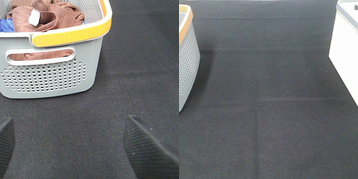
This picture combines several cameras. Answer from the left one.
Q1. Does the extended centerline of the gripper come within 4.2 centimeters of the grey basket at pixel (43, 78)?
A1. No

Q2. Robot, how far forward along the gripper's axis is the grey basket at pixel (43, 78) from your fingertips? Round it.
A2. 10 inches

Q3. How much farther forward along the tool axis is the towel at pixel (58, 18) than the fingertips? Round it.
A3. 14 inches

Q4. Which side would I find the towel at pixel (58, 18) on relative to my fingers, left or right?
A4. Left

